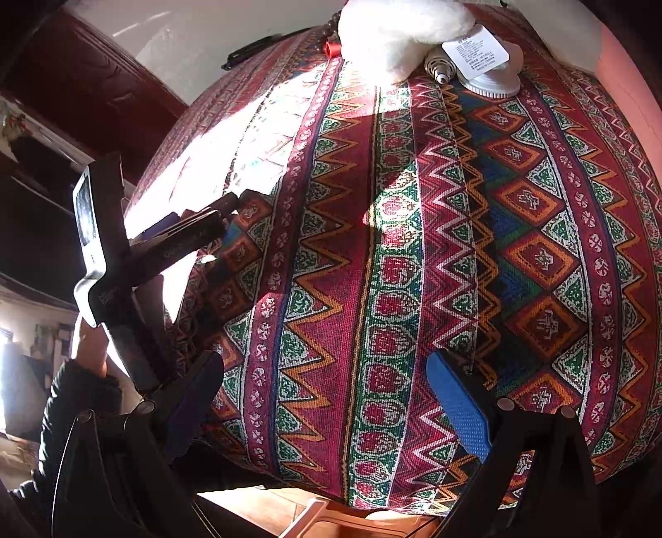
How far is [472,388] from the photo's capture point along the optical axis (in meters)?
0.074

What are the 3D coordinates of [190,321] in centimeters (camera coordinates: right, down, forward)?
(-12.7, 3.8, 21.4)

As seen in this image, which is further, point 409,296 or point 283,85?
point 283,85

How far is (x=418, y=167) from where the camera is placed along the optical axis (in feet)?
0.512

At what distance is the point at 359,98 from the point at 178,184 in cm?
29.8

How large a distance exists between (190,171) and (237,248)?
22.9 cm

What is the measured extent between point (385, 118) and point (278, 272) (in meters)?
0.159

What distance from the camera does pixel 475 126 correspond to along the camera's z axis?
0.147 m

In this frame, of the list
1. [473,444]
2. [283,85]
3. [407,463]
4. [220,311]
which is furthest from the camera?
[283,85]

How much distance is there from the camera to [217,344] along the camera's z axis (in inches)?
7.40

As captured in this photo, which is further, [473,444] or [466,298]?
[466,298]

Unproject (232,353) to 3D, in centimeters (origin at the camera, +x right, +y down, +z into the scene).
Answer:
(-7.0, 5.5, 17.9)

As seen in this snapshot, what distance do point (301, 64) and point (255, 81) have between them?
0.379 feet

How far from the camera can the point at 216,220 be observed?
184 mm

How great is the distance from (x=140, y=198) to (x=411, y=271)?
0.587 meters

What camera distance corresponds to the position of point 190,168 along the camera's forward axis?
1.099 ft

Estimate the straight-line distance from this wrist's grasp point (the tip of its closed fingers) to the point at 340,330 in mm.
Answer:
20

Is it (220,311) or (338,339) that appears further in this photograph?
(220,311)

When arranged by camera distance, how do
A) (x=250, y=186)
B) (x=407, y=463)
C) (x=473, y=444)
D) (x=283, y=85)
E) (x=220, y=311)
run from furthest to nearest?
(x=283, y=85)
(x=250, y=186)
(x=220, y=311)
(x=407, y=463)
(x=473, y=444)

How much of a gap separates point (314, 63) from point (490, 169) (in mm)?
333

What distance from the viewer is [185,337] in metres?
0.211

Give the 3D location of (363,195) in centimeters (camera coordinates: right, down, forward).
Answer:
(2.6, -5.9, 16.9)

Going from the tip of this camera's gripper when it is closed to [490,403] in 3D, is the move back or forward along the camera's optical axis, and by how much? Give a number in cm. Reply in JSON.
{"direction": "back", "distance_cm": 6.4}

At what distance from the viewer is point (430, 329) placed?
0.125 meters

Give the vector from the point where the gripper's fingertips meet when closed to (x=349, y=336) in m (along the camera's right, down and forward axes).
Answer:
(0.012, -0.005, 0.013)

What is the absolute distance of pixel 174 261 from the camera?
0.559 feet

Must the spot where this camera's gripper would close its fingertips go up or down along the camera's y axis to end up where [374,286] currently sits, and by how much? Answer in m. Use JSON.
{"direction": "up", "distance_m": 0.033}
